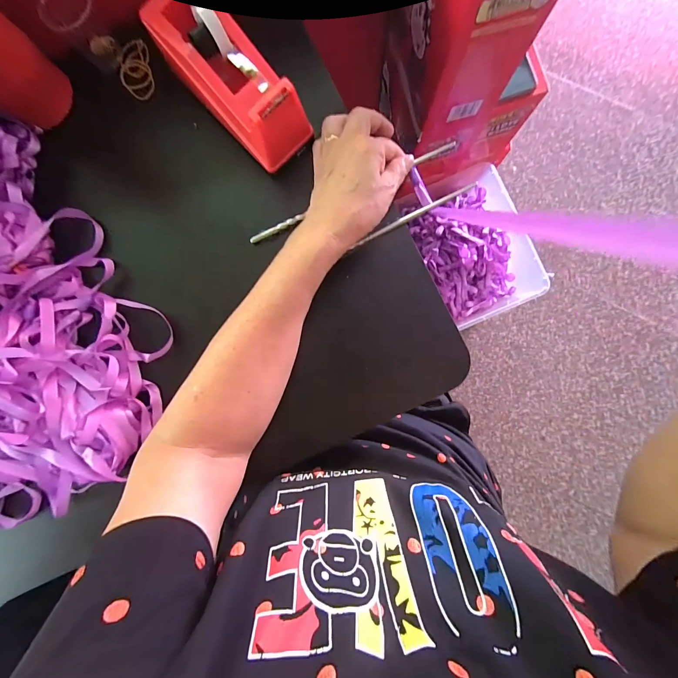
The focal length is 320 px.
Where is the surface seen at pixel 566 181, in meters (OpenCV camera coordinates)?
(0.774, -0.537, 1.103)

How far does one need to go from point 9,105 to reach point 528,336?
1228 millimetres

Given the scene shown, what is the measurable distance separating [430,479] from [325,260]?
202 mm

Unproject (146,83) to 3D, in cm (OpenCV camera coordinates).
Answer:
(-21.1, -27.9, 35.5)

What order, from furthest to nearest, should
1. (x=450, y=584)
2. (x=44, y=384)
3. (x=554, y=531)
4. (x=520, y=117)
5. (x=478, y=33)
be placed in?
(x=554, y=531) → (x=520, y=117) → (x=478, y=33) → (x=44, y=384) → (x=450, y=584)

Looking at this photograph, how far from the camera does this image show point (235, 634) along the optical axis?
0.16 m

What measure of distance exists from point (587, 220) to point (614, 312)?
1.075ft

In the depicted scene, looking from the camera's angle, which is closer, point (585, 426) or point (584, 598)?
point (584, 598)

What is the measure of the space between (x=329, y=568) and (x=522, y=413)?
3.481ft

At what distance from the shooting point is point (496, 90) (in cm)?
45.0

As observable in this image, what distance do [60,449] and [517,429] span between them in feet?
3.77

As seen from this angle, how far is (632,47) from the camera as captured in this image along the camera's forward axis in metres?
1.17

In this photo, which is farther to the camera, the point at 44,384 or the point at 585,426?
the point at 585,426

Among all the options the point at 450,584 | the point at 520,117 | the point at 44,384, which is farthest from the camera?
the point at 520,117

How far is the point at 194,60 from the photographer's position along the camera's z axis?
10.83 inches

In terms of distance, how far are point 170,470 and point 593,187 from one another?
144.9 cm

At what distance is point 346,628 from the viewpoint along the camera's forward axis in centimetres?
16.6

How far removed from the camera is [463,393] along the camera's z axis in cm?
105.9

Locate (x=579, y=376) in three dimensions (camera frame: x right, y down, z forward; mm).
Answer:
(791, 124, 1067)

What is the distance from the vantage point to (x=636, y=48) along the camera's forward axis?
117.1 cm

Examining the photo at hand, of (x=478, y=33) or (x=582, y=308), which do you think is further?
(x=582, y=308)

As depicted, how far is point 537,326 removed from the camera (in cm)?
106.9

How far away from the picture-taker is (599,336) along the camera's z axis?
1.06 m
